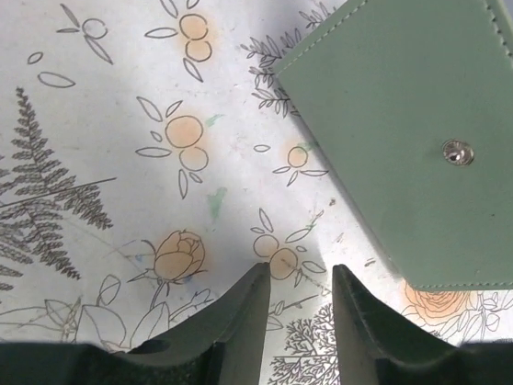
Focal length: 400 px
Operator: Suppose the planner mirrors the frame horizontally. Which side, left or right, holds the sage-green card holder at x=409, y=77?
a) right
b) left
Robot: b
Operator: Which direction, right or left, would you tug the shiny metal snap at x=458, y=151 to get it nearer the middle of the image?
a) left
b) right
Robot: a
